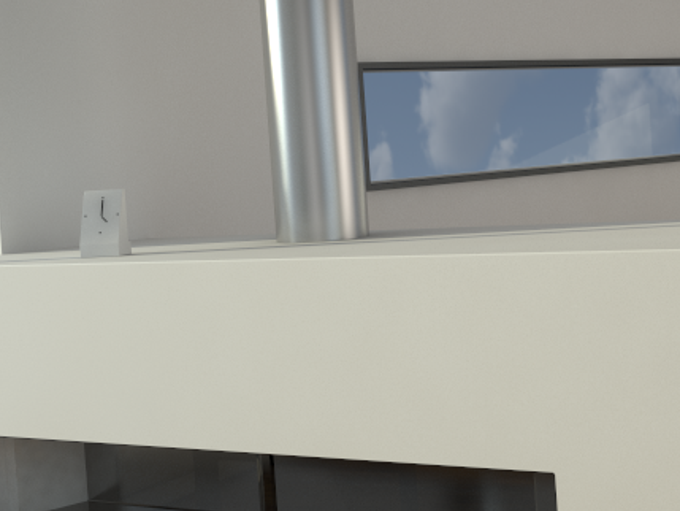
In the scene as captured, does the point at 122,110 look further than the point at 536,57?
No

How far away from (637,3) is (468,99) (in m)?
0.96

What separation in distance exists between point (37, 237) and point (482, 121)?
1.86 m

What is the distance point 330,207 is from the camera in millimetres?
3201

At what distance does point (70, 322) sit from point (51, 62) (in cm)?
91

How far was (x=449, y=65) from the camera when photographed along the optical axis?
4.67 metres

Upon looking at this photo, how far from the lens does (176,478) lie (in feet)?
9.77

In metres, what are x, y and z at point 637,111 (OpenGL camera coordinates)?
(1.18, 0.57, -5.54)

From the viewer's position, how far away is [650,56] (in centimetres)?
544

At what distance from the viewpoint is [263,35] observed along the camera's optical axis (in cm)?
324

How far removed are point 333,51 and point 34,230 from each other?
3.26 ft

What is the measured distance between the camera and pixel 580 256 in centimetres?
243

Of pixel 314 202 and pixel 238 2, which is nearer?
pixel 314 202

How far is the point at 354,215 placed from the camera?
323 centimetres

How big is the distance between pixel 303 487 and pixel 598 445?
0.63 meters

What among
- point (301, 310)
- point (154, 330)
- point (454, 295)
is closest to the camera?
point (454, 295)

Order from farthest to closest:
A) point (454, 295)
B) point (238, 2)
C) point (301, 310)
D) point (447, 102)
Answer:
1. point (447, 102)
2. point (238, 2)
3. point (301, 310)
4. point (454, 295)

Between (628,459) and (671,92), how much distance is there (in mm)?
3515

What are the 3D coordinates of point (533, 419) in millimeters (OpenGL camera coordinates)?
(343, -290, -2511)

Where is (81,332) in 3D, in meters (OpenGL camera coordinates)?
(-0.56, -0.17, -3.05)

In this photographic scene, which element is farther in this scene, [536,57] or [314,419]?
[536,57]

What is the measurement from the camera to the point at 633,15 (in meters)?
5.37

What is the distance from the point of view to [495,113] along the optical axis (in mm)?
4975
